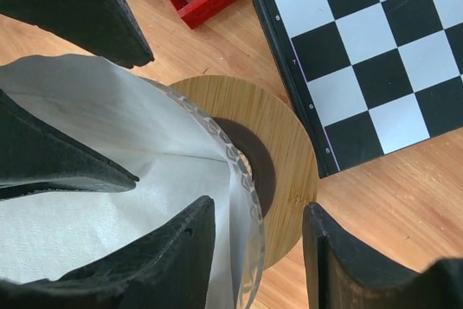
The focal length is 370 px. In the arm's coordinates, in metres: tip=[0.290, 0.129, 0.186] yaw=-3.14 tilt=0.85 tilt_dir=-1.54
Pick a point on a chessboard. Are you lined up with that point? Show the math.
Chessboard: pixel (422, 41)
Where the gripper would land if lowered vertically: (262, 197)
Error right in the picture ~ 0.111 m
Error up in the picture ~ 0.102 m
Picture right, in the arm's axes = (cos(yaw), sin(yaw)) = (cos(-3.14), sin(-3.14)) = (-1.000, -0.002)
Picture up, in the arm's axes = (-sin(yaw), cos(yaw)) = (0.002, -1.000)
Move = error right * picture right + error up * picture up = 0.111 * (-1.000, -0.002) + 0.102 * (0.002, -1.000) = (-0.111, -0.102) m
New position = tip + move = (0.290, 0.129) + (-0.111, -0.102) = (0.179, 0.027) m
Length of the move = sqrt((-0.111)**2 + (-0.102)**2) = 0.151 m
Lined up (within 0.02 m)? 0.151 >= 0.02, so no
